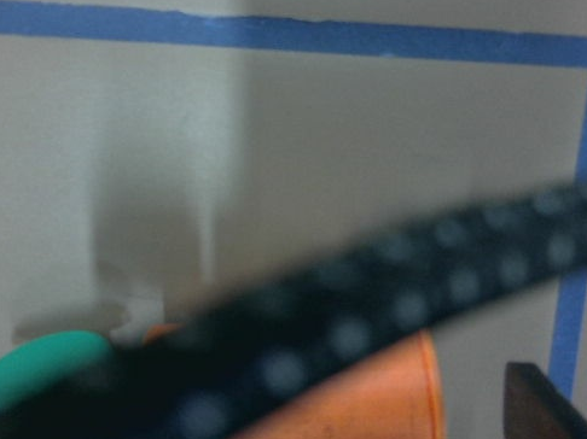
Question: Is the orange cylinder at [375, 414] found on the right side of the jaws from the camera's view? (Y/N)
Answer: Y.

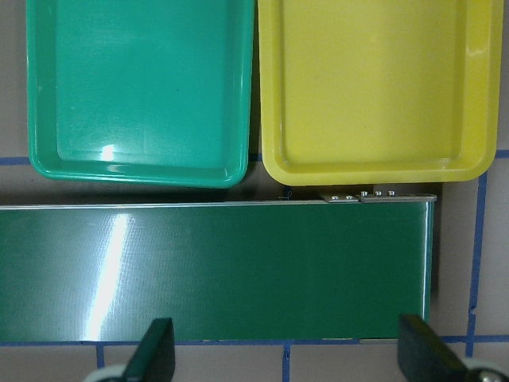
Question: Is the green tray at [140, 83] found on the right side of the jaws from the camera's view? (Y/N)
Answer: N.

